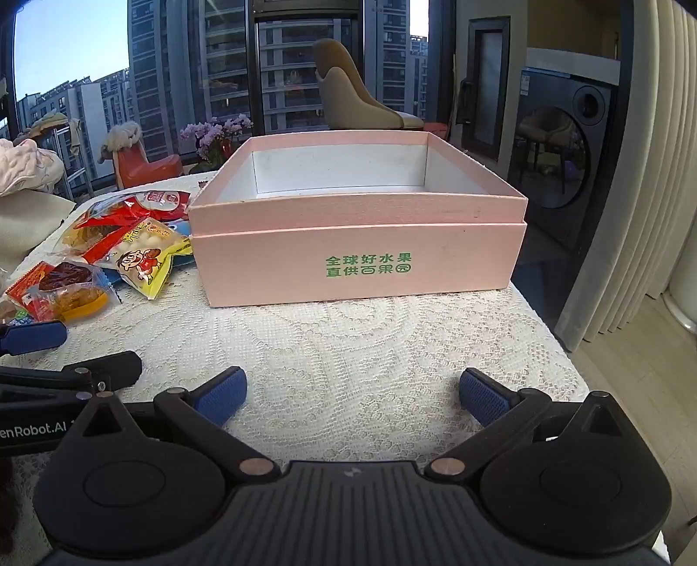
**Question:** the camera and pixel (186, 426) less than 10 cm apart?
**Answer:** Yes

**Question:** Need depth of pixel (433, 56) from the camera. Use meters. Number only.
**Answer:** 1.911

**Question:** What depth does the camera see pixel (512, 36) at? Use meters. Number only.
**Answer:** 1.246

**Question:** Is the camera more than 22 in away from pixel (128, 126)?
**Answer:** Yes

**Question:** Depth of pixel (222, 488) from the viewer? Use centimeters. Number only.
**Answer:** 4.7

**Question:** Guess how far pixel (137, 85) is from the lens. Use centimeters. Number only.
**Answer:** 154.4

